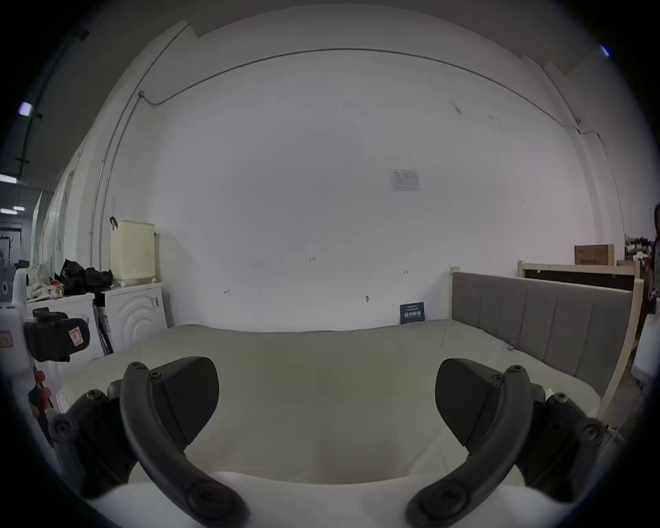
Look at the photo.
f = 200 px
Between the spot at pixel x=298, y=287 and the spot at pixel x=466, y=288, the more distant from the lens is the spot at pixel x=298, y=287.
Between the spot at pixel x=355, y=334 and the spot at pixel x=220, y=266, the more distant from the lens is the spot at pixel x=220, y=266.
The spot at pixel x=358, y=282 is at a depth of 123 cm.
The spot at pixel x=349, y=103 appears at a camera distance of 122 cm.
